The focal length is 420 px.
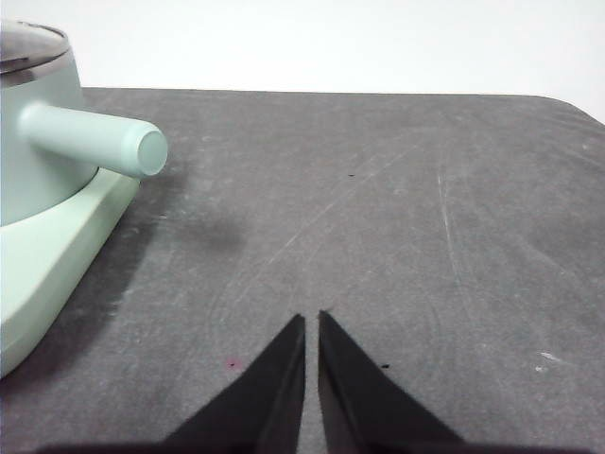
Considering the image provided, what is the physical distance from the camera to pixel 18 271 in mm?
231

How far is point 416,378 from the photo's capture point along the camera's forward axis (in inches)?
9.70

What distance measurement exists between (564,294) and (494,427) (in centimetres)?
13.4

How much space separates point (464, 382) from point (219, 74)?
58.4 cm

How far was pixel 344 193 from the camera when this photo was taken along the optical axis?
420 millimetres

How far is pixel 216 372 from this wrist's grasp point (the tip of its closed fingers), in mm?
145

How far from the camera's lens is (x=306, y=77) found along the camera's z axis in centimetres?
67.4

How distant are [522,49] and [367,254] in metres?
0.512

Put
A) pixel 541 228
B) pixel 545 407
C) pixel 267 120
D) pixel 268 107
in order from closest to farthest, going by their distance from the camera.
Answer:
pixel 545 407, pixel 541 228, pixel 267 120, pixel 268 107

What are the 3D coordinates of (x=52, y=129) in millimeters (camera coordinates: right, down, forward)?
(-148, -56, 247)

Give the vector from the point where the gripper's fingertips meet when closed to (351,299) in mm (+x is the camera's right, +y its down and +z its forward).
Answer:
(28, 22, 175)

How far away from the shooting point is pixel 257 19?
0.630 meters

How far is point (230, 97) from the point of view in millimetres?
648

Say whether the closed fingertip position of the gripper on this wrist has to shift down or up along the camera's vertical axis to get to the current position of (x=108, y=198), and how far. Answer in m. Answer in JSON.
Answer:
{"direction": "up", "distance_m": 0.049}

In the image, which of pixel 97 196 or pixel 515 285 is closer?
pixel 97 196

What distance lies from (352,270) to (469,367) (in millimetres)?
106

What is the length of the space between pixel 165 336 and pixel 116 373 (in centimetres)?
3.4

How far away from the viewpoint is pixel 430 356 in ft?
0.852

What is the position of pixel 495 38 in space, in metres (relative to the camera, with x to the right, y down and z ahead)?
(0.280, -0.282, 0.645)

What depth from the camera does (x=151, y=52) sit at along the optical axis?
25.65 inches

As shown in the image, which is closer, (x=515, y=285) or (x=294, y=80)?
(x=515, y=285)

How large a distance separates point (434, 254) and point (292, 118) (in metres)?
0.323

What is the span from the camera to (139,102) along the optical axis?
618mm

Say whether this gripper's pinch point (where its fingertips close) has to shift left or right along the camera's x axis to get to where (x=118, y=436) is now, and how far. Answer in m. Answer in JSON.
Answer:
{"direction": "left", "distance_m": 0.096}

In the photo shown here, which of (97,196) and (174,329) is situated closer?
(174,329)

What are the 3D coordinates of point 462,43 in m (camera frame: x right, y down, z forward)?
(0.231, -0.277, 0.649)

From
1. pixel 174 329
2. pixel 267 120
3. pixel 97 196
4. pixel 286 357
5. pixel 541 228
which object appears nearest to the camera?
pixel 286 357
